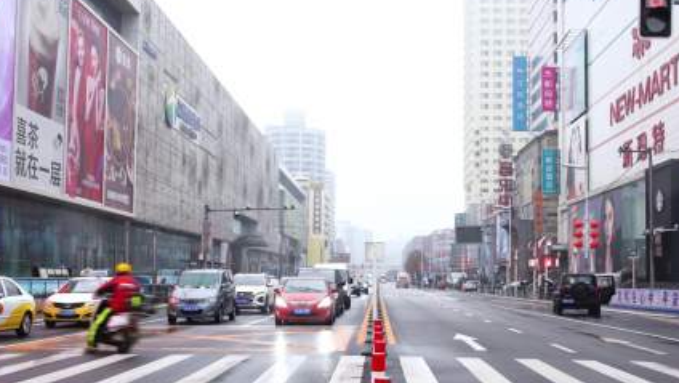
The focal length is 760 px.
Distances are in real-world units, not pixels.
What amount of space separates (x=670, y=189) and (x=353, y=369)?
39.0m

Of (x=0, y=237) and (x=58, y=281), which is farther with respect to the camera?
(x=0, y=237)

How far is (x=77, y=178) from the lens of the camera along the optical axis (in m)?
46.6

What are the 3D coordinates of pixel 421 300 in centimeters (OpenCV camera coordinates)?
(538, 712, 4913)

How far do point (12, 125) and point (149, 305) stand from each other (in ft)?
38.7

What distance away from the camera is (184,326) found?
74.7 ft

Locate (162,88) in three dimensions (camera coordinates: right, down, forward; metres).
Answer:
(-14.83, -8.54, 64.36)

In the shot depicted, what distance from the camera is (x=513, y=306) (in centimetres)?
4238

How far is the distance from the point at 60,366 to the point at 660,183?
4284 cm

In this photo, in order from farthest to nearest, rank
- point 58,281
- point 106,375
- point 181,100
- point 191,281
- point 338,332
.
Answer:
point 181,100 → point 58,281 → point 191,281 → point 338,332 → point 106,375

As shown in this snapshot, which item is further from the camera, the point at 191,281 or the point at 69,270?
the point at 69,270

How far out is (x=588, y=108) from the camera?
66776 millimetres

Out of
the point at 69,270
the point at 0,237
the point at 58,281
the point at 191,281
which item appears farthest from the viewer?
the point at 69,270

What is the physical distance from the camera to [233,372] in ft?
37.6

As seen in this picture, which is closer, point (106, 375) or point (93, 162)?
point (106, 375)

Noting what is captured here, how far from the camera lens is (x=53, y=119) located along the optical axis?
43.1m

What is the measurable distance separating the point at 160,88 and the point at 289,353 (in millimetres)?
52801

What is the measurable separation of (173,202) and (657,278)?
1615 inches

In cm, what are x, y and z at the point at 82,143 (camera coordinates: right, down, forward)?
(-1594, -294, 4750)

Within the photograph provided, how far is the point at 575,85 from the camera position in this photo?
6960 centimetres

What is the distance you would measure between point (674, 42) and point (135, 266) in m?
41.9

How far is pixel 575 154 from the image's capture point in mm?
70316

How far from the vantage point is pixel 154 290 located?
38.4 m
